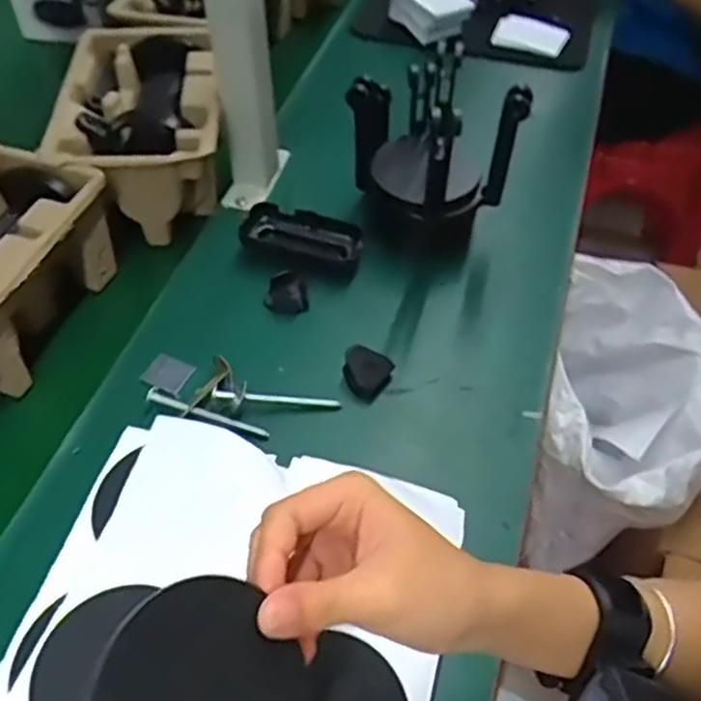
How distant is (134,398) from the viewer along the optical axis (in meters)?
0.562

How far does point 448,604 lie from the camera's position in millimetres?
305

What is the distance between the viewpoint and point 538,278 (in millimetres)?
688

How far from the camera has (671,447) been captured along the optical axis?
2.799 ft

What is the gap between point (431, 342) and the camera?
59.5 cm

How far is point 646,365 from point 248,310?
62.5 centimetres

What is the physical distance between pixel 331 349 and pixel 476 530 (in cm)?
19.1

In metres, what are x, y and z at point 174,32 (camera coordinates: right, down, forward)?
(-0.176, -0.318, 0.715)

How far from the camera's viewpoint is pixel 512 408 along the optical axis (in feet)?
1.849

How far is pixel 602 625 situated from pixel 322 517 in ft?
0.504

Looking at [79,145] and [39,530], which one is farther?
[79,145]

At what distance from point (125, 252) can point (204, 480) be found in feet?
0.971

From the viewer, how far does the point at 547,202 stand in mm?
760

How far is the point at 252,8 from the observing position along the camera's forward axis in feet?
1.882

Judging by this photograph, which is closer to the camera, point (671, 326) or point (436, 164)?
point (436, 164)

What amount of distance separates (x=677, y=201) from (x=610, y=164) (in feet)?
0.438

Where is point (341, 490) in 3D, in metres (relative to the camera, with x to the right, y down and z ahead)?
(-0.004, 0.062, 0.316)

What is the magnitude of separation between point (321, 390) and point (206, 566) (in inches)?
7.10

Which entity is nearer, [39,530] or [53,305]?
[39,530]

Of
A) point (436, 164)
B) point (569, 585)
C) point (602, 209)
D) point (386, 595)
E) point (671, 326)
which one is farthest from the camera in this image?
point (602, 209)

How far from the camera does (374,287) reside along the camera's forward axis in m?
0.637

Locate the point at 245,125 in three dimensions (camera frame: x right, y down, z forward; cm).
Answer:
(-9.7, -20.8, 66.1)

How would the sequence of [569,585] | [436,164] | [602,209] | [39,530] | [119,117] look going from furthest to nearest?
[602,209]
[119,117]
[436,164]
[39,530]
[569,585]
